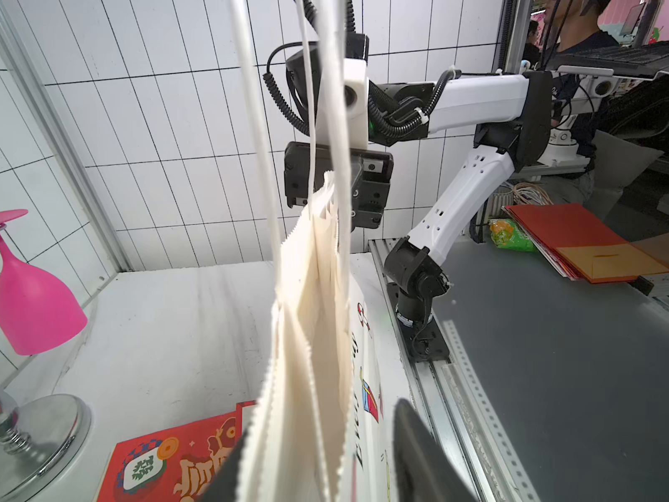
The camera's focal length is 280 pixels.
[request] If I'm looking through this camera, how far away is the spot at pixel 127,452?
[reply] 0.36 metres
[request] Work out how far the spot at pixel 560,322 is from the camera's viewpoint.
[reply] 0.53 metres
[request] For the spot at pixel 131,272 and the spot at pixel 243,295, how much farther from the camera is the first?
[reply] 0.15 metres
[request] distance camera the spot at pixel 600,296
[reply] 0.57 metres
